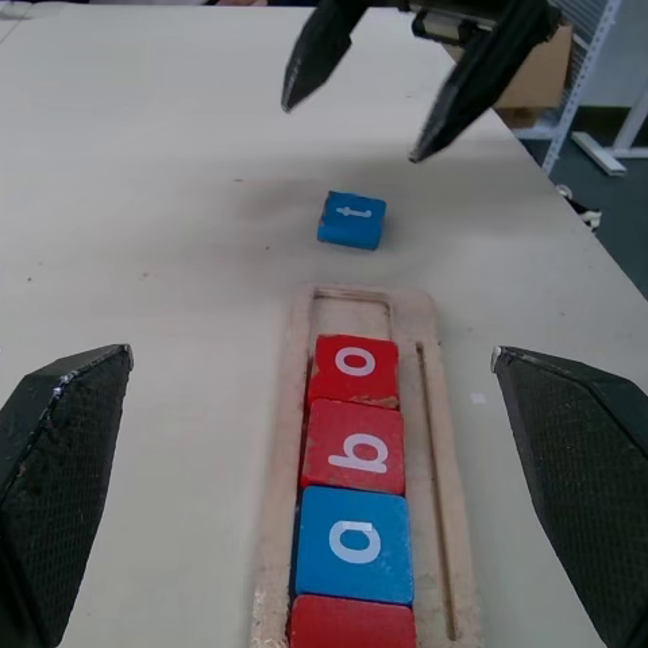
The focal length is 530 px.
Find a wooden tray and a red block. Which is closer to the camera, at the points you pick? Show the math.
Wooden tray: pixel (446, 606), depth ≈ 13.7 cm
Red block: pixel (353, 451), depth ≈ 16.4 cm
Comparison: 13.7 < 16.4
Closer: wooden tray
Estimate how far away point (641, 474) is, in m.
0.06
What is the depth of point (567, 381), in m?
0.08
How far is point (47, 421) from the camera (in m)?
0.07
